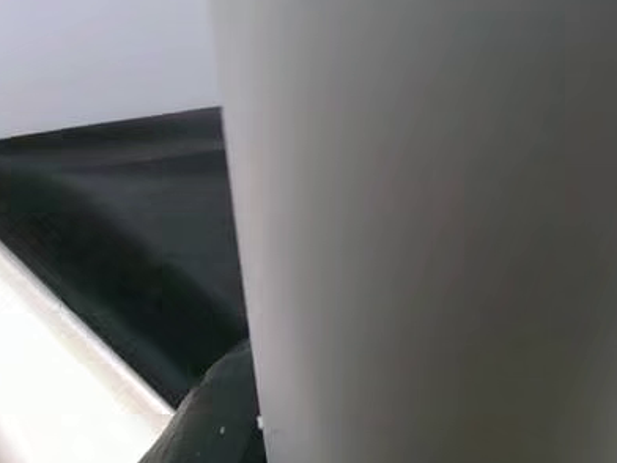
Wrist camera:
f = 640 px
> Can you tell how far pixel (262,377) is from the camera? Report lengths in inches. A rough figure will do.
Roughly 2 inches.
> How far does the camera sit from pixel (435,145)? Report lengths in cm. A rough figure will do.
Pixel (435,145) sits about 4 centimeters away.
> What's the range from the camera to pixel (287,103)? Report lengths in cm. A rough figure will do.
Estimated at 5 centimeters.
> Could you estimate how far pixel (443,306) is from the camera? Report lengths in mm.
About 48 millimeters from the camera.
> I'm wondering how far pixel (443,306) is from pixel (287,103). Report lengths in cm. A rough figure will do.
Around 2 centimeters.
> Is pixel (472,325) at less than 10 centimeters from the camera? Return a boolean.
True
